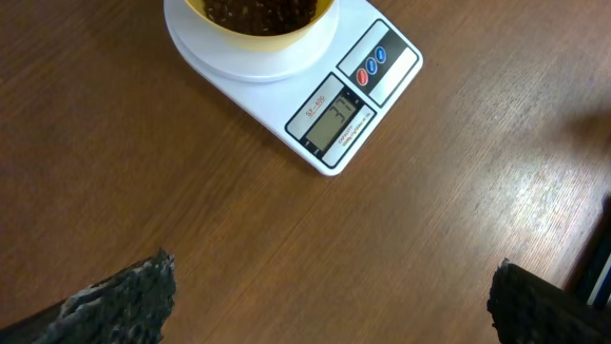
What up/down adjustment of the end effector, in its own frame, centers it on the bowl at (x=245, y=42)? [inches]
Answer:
1.5 inches up
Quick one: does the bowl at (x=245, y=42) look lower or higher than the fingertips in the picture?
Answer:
higher
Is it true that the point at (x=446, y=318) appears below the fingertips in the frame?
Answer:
yes
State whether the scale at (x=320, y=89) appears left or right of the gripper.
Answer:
left
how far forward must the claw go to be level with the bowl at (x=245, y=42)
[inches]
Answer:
7.3 inches
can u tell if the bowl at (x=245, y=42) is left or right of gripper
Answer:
left
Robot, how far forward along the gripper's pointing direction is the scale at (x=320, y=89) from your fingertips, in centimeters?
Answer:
22.4 centimeters
